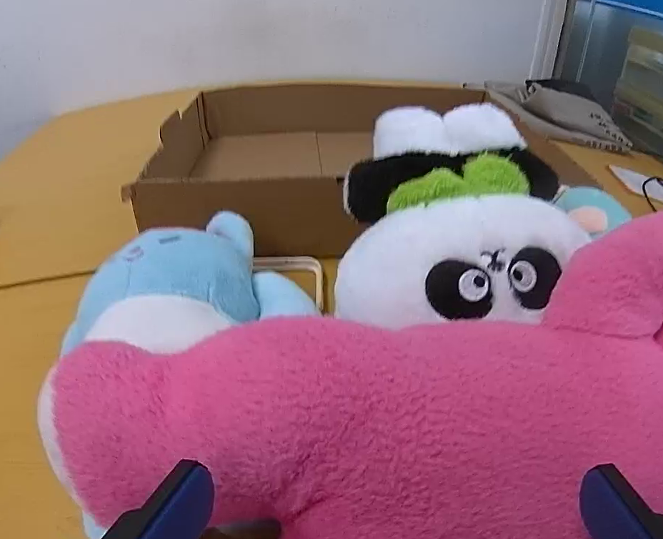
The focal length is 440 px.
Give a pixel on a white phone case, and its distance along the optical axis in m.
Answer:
(296, 264), 0.344 m

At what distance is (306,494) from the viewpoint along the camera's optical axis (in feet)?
0.374

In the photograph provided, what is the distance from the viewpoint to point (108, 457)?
0.110 metres

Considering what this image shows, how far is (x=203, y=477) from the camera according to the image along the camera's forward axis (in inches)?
3.90

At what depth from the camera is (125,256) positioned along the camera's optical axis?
21.8 centimetres

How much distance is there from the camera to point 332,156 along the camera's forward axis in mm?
544

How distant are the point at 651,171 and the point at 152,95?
1061 millimetres

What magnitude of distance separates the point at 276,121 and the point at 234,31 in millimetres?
565

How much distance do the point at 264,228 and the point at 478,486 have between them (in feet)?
0.855

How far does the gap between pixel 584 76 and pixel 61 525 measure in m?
1.280

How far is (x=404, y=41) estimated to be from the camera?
37.84 inches

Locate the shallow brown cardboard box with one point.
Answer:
(249, 176)

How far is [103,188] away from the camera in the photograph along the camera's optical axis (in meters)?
0.499

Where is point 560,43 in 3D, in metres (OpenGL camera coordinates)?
(0.547, 0.604, -0.904)

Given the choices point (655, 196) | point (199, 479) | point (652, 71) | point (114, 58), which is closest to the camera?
point (199, 479)

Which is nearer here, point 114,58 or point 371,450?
point 371,450

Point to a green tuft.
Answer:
(446, 186)

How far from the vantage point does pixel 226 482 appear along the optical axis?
0.112 metres

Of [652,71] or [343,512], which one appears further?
[652,71]

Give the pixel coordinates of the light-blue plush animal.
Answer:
[178, 276]

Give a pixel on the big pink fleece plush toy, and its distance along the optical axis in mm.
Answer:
(406, 447), 112 mm

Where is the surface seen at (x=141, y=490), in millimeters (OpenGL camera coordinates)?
(-59, -62, -110)
